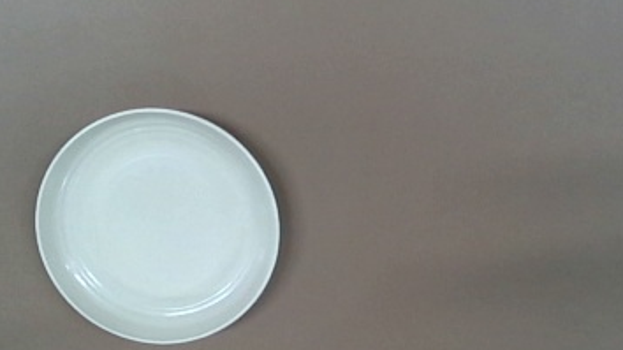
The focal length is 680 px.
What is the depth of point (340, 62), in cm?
54.7
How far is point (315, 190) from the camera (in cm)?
57.1
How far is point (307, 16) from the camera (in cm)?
53.9
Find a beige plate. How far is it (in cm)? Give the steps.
Position in the image: (159, 227)
Endpoints: (36, 226), (280, 226)
Span in pixels = 280 - 36 = 244 px
Physical span ≈ 20.0 cm
Depth = focal length × physical span / span in pixels = 680 × 20.0 / 244 = 55.7 cm
